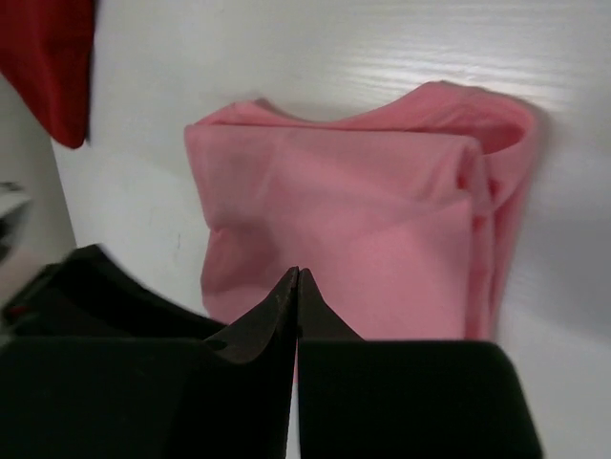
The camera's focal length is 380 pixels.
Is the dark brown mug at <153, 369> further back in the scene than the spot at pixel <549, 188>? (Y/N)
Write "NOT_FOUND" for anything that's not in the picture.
NOT_FOUND
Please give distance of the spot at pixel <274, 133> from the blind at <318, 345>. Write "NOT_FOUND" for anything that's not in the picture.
NOT_FOUND
